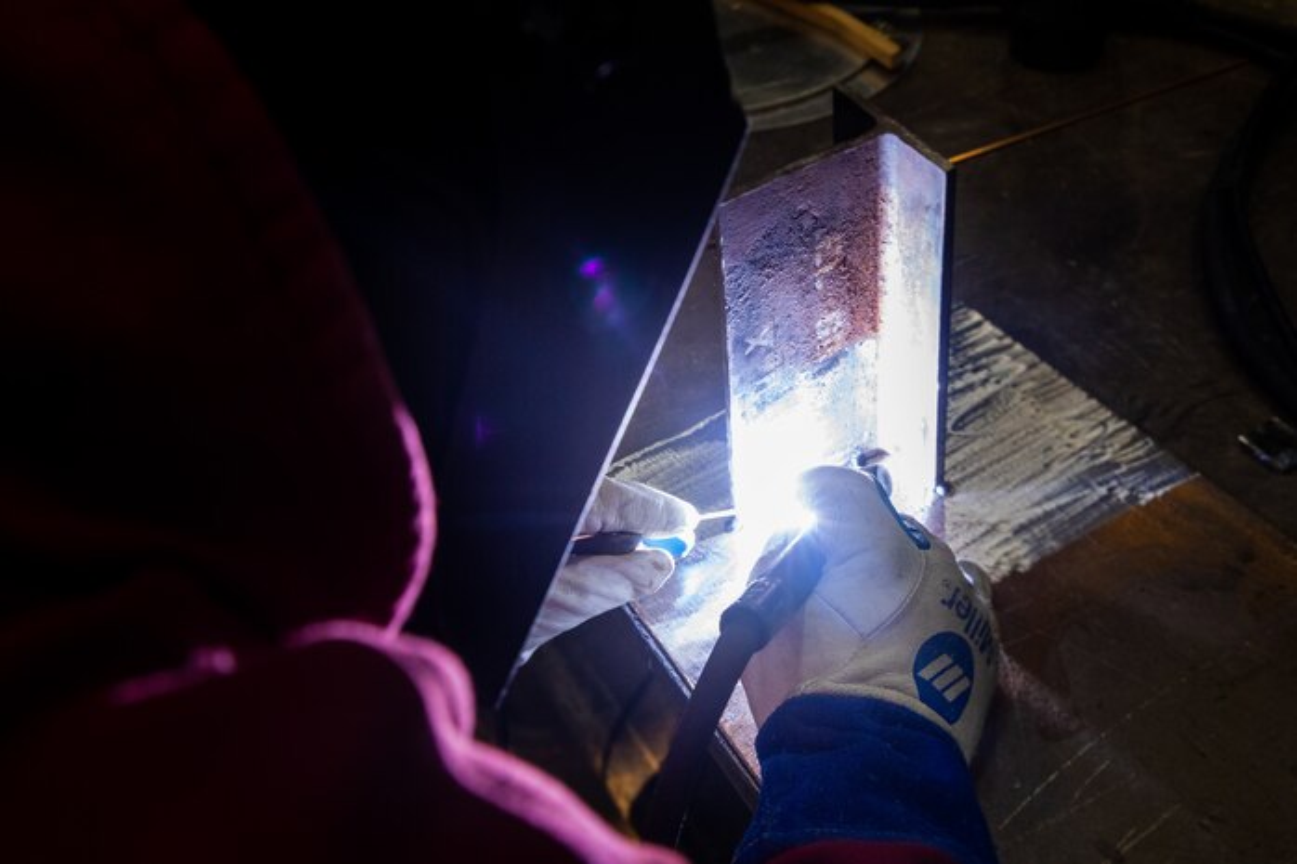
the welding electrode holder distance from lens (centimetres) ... 65.4
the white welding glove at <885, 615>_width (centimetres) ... 12.9
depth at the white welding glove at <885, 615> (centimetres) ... 68.5
